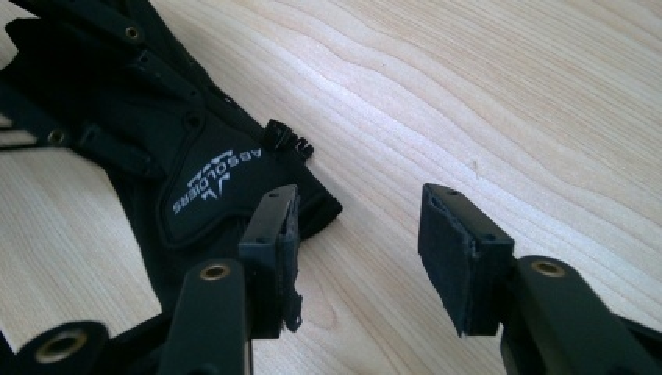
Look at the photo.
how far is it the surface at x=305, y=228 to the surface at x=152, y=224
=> 73 mm
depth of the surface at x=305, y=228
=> 161 mm
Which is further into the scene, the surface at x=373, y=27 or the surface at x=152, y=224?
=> the surface at x=373, y=27
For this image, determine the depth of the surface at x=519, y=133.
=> 172 mm
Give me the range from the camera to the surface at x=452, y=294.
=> 80 mm
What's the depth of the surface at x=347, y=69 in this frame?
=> 195 mm
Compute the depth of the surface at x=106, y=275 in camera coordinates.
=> 171 mm
